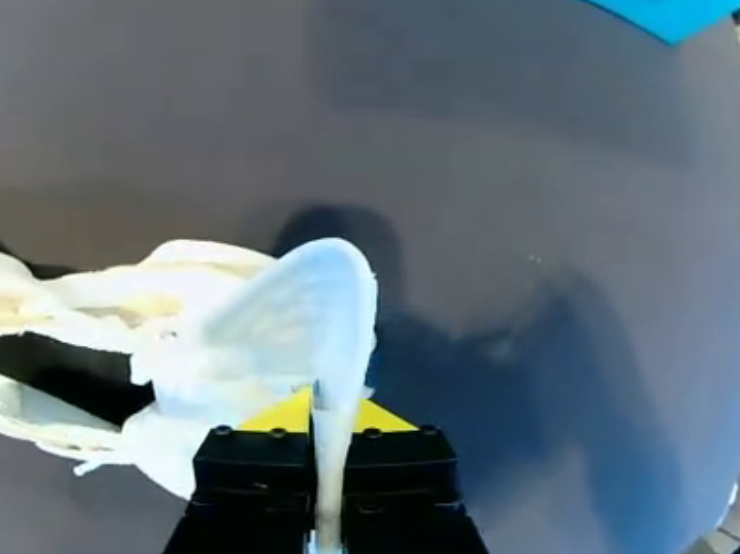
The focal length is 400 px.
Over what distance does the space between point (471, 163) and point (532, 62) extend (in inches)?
3.92

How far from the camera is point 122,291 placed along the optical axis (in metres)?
0.159

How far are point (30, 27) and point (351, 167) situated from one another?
0.843 ft

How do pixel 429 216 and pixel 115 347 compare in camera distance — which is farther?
pixel 429 216

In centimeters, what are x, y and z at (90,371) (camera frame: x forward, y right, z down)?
(15.8, -13.8, 5.1)

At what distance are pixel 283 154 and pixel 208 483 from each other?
170 mm

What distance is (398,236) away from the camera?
21.6 centimetres

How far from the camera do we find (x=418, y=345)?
0.221m

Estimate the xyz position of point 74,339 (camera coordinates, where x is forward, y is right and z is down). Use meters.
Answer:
(0.152, -0.143, 0.034)

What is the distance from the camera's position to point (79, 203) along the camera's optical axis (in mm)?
177

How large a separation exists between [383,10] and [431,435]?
237 millimetres

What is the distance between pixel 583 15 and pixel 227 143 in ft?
0.998

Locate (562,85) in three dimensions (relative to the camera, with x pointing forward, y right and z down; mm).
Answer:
(238, 144, -134)

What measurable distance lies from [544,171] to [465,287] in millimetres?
95

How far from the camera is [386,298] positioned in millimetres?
216

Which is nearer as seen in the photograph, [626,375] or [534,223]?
[534,223]

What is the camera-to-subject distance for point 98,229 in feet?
0.593

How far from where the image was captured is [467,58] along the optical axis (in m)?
0.221

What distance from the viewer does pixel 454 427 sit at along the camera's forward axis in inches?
9.01

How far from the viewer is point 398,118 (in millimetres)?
213

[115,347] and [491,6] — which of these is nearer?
[115,347]
